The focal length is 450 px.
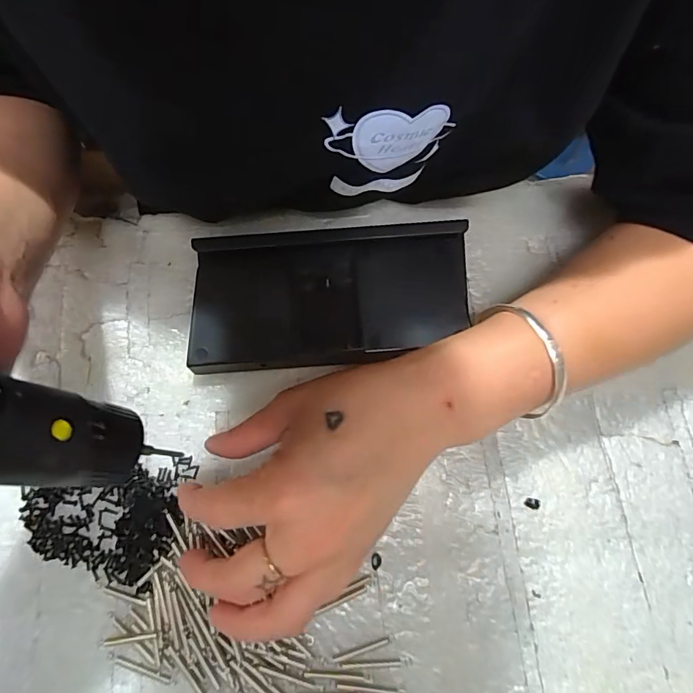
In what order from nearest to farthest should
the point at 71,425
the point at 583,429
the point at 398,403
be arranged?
1. the point at 71,425
2. the point at 398,403
3. the point at 583,429

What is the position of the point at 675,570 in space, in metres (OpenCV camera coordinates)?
(0.177, 0.118, 0.267)

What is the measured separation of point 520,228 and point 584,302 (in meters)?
0.10

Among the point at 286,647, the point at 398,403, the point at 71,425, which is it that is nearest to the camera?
the point at 71,425

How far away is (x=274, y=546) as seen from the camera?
0.20 metres

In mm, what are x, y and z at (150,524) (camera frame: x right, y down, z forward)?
(-110, 97, 260)

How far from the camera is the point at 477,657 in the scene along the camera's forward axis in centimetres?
25.7

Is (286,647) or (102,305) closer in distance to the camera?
(286,647)

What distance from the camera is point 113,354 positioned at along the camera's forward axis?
27.8cm

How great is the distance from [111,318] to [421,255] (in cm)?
20.4

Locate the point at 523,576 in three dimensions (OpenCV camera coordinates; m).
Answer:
(0.095, 0.121, 0.264)

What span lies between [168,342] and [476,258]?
20.6 centimetres

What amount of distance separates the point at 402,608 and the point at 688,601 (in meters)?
0.15

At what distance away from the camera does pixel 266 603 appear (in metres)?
0.20

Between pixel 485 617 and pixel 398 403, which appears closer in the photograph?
pixel 398 403

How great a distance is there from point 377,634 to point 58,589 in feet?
0.57

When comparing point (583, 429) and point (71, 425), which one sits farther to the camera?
point (583, 429)

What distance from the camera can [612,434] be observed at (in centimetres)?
27.7

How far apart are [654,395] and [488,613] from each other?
158 mm

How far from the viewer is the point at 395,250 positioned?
302mm

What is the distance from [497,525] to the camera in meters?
0.27

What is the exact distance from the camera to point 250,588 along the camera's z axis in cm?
19.7

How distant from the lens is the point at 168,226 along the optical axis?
291 millimetres
